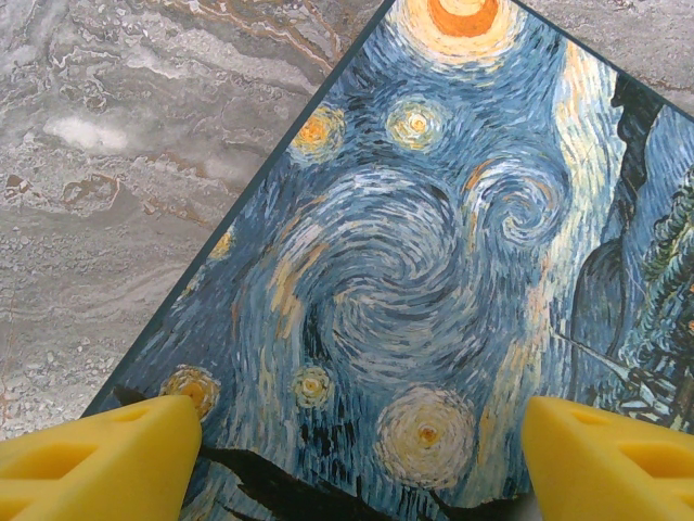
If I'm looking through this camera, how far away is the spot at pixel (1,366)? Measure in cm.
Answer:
16.0 centimetres
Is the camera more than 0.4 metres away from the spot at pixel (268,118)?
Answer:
nope
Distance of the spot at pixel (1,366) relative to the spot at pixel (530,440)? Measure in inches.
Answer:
7.3 inches
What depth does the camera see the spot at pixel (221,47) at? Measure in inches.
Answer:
7.3 inches
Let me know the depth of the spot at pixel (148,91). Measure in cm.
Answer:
18.0 centimetres
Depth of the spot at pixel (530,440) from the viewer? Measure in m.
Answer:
0.089 metres
